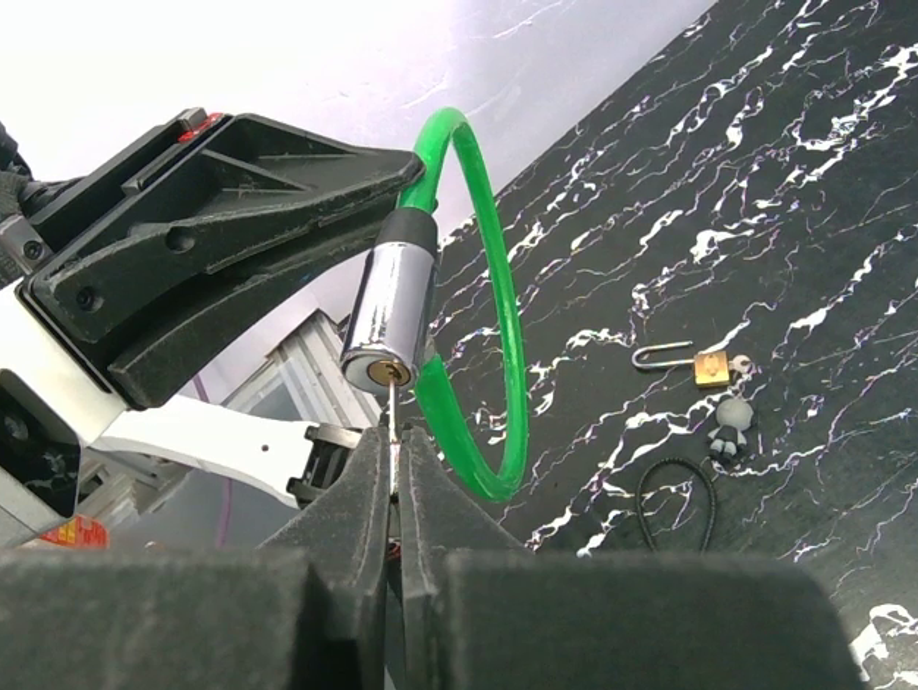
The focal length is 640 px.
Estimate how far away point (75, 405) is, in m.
0.211
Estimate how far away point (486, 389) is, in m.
0.653
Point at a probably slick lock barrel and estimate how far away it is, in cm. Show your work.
Pixel: (383, 351)
Endpoints: (359, 293), (429, 309)
Size in the image = sqrt((429 - 359)**2 + (309 - 293)**2) = 72 px
Actual size ~ 1.9 cm
Distance = focal length * actual size / size in the image = 640 * 1.9 / 72 = 16.9 cm
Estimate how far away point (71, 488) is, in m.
0.203
